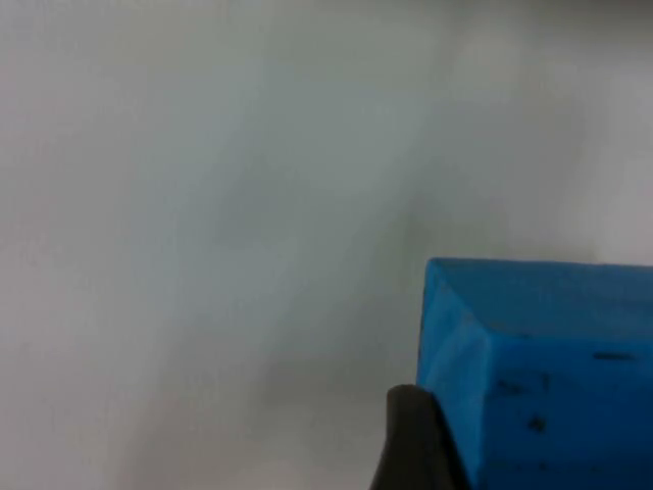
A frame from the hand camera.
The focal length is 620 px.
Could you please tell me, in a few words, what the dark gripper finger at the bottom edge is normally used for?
Gripping and holding objects
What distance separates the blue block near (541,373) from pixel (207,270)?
approx 0.117 meters
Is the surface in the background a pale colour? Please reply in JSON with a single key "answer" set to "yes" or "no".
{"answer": "yes"}
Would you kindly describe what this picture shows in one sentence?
A blue block-like object with a few dark marks sits at the lower right against a plain pale grey surface, with a dark gripper finger beside it.
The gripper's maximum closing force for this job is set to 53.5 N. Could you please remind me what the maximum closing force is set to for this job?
The maximum closing force is set to 53.5 N.
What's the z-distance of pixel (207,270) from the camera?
0.182 meters, roughly.
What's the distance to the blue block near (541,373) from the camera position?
The camera is 0.084 meters from the blue block near (541,373).
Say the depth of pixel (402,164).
The camera is 0.190 meters from pixel (402,164).
